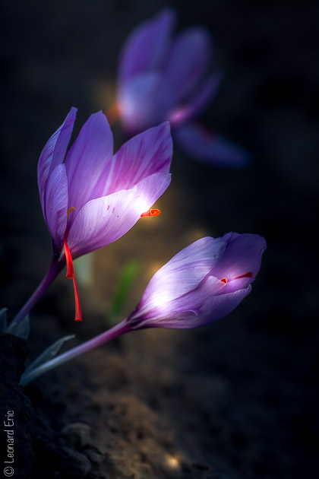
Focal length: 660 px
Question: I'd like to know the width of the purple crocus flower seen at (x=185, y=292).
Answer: 0.7 inches

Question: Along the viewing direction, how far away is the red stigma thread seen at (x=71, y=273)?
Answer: 6.3 inches

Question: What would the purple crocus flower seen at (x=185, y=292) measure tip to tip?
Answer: 2.7 inches

